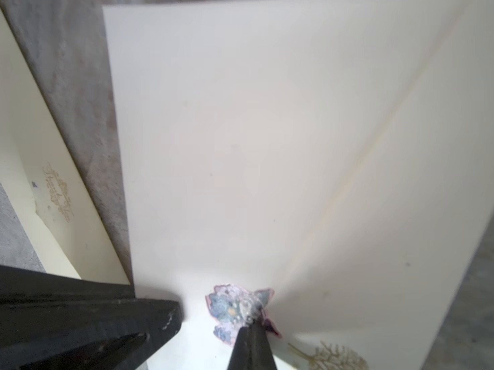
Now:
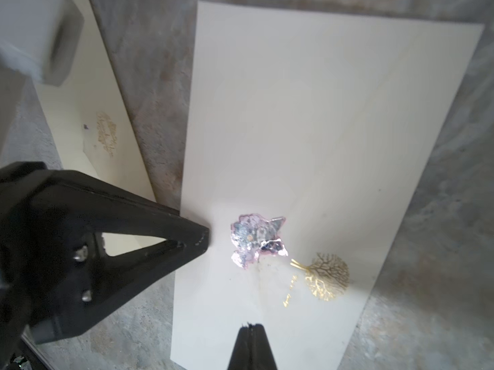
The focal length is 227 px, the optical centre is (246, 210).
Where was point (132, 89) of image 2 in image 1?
[78, 139]
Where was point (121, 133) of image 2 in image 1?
[73, 193]
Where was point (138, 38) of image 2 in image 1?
[73, 74]
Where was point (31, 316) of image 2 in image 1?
moved
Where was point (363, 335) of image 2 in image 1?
out of view
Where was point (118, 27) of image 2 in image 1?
[48, 60]
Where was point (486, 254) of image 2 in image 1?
out of view
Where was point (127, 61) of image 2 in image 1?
[66, 103]
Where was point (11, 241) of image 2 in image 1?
out of view
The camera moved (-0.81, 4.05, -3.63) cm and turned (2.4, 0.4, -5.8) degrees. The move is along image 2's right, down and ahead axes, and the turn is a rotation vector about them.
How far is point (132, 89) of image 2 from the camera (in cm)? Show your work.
Same point in image 1: (78, 139)
Lens distortion: small, but non-square pixels can throw off triangulation
Depth ≈ 16.3 cm
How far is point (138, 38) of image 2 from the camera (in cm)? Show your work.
Same point in image 1: (73, 74)
Lens distortion: small, but non-square pixels can throw off triangulation
Depth ≈ 15.1 cm
